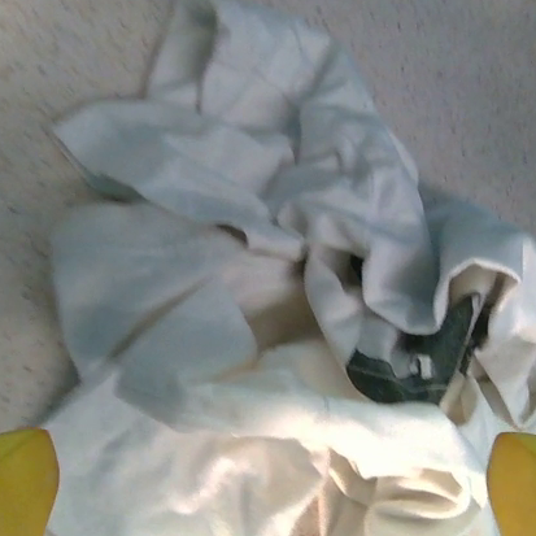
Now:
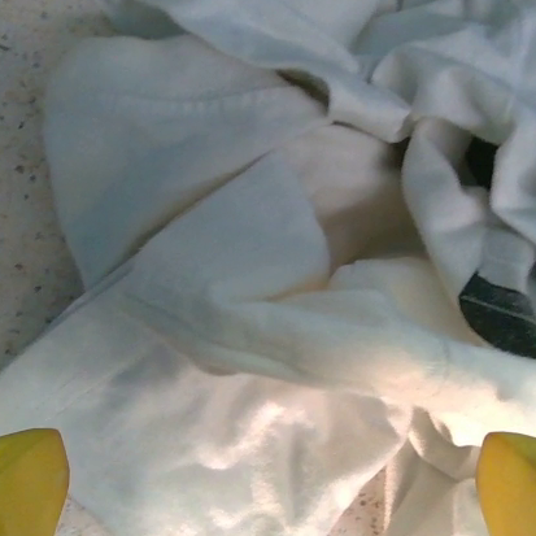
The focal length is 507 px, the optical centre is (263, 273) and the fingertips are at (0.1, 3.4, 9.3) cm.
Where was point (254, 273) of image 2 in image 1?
[205, 361]
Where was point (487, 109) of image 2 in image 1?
[353, 239]
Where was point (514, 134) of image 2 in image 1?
[371, 254]
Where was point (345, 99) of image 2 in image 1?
[258, 240]
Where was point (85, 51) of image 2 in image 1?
[77, 215]
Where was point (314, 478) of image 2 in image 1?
[260, 514]
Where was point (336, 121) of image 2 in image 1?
[254, 252]
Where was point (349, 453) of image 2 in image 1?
[285, 492]
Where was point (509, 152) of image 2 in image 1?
[370, 265]
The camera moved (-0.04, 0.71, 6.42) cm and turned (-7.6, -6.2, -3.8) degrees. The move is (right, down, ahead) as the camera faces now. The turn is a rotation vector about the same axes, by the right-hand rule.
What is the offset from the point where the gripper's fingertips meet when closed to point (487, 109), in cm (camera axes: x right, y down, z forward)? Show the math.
Match in image 1: (353, 239)
Lens distortion: small
Without the rotation = (353, 239) rotated by (7.6, 6.2, 3.8) degrees = (418, 177)
Parallax in x = 418 − 487 = -69 px
Pixels from centre = 418 − 263 = 155 px
Depth = (focal length × move right − pixels from centre × move ahead) ÷ parallax = (507 × (-0.04) − 155 × 6.42) ÷ (-69) = (-20.28 − 995.1) ÷ (-69) = -1015.38 ÷ (-69) = 14.7 cm
Right of the camera = (x − centre x) × depth ÷ focal length = (487 − 263) × 14.7 ÷ 507 = 6.5 cm
Down from the camera = (y − centre y) × depth ÷ focal length = (109 − 273) × 14.7 ÷ 507 = -4.8 cm
From the fingertips = (right, down, depth) − fingertips = (6.5, -4.8, 14.7) − (0.1, 3.4, 9.3) = (6.4, -8.2, 5.4) cm
Between the fingers? no
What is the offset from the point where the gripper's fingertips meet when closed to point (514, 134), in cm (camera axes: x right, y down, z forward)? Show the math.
Match in image 1: (371, 254)
Lens distortion: small
Without the rotation = (371, 254) rotated by (7.6, 6.2, 3.8) degrees = (435, 194)
Parallax in x = 435 − 514 = -79 px
Pixels from centre = 435 − 263 = 172 px
Depth = (focal length × move right − pixels from centre × move ahead) ÷ parallax = (507 × (-0.04) − 172 × 6.42) ÷ (-79) = (-20.28 − 1104.24) ÷ (-79) = -1124.52 ÷ (-79) = 14.2 cm
Right of the camera = (x − centre x) × depth ÷ focal length = (514 − 263) × 14.2 ÷ 507 = 7.0 cm
Down from the camera = (y − centre y) × depth ÷ focal length = (134 − 273) × 14.2 ÷ 507 = -3.9 cm
From the fingertips = (right, down, depth) − fingertips = (7.0, -3.9, 14.2) − (0.1, 3.4, 9.3) = (6.9, -7.3, 4.9) cm
Between the fingers? no
